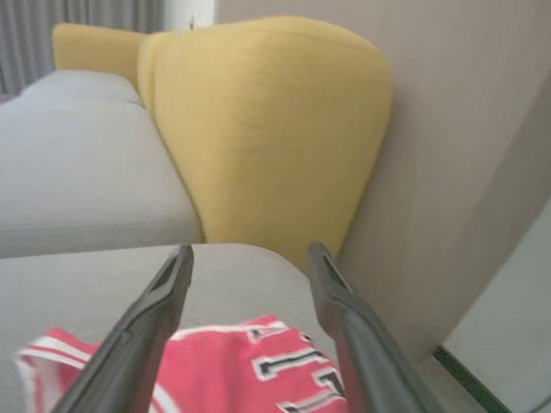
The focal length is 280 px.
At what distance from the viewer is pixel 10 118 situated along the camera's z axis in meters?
0.73

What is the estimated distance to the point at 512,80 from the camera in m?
0.43

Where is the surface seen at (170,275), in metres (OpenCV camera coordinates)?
(-0.033, 0.022, 0.086)

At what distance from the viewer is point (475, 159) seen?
46.8 centimetres

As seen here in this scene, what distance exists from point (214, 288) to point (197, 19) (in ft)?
6.30

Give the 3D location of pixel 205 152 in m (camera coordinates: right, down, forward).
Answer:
(-0.140, -0.107, 0.569)

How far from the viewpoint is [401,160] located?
22.15 inches

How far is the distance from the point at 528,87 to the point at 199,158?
53.8 centimetres

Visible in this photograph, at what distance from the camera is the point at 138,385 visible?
57 mm

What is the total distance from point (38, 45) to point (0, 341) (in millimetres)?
3433

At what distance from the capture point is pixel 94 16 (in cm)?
259.8

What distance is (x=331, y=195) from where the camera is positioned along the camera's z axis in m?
0.54

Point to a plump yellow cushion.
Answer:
(269,132)

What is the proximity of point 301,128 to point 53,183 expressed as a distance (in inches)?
17.59

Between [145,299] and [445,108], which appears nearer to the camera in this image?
[145,299]

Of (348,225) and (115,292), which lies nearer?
(115,292)

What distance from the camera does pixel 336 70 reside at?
17.30 inches
